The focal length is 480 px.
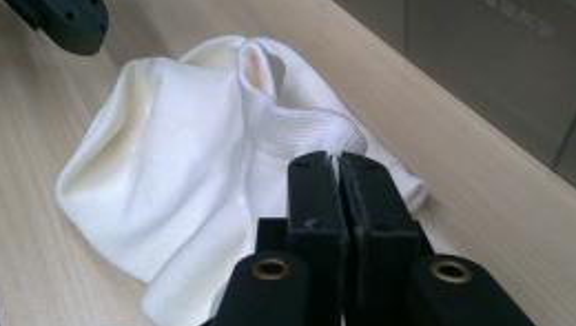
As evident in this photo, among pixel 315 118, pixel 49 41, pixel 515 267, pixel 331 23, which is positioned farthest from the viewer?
pixel 49 41

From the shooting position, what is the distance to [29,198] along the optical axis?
198 millimetres

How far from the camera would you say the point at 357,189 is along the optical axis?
8.6 cm

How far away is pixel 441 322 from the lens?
0.06 m

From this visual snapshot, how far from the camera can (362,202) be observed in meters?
0.08

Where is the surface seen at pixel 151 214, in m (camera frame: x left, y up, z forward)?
(0.047, -0.017, 0.166)

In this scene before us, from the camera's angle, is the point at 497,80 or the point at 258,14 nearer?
the point at 497,80

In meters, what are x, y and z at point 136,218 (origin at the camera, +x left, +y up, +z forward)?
(0.053, -0.019, 0.168)

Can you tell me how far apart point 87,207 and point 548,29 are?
0.16 metres

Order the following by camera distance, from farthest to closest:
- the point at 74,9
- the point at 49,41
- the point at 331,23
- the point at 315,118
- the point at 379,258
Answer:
1. the point at 49,41
2. the point at 331,23
3. the point at 74,9
4. the point at 315,118
5. the point at 379,258

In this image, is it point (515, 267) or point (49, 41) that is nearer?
point (515, 267)

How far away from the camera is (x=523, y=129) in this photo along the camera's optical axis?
167 millimetres

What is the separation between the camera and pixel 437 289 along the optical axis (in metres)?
0.06

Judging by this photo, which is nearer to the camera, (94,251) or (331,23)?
(94,251)

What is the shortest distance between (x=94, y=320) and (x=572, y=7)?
0.562 ft

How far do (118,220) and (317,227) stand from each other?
0.388 ft

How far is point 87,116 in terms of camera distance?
8.63 inches

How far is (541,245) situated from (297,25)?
0.468 feet

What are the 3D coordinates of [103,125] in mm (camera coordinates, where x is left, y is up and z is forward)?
(68, 14, 176)

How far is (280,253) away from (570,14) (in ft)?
0.33

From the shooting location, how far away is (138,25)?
0.827 feet

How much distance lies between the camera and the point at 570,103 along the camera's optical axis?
0.14 meters

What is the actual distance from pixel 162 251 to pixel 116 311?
0.03 meters
